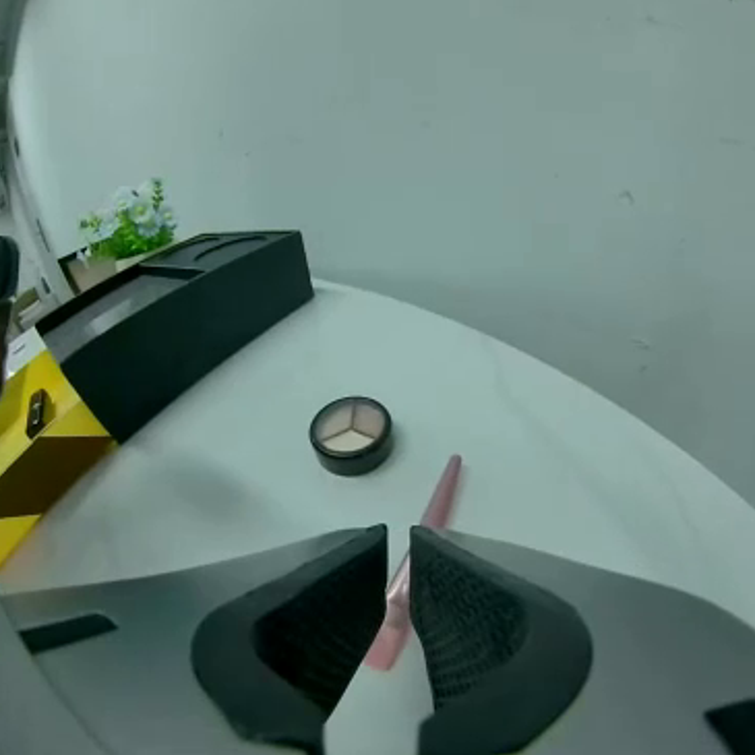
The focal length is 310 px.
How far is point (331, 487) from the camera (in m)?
0.171
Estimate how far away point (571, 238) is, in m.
0.246
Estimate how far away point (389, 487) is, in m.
0.169
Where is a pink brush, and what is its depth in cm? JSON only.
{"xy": [391, 636], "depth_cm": 11.0}
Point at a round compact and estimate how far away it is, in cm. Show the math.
Location: (350, 431)
Edges: (311, 436), (391, 436)
Apparent size = 391 − 311 = 80 px
Actual size ≈ 4.7 cm
Depth = focal length × actual size / apparent size = 310 × 4.7 / 80 = 18.2 cm
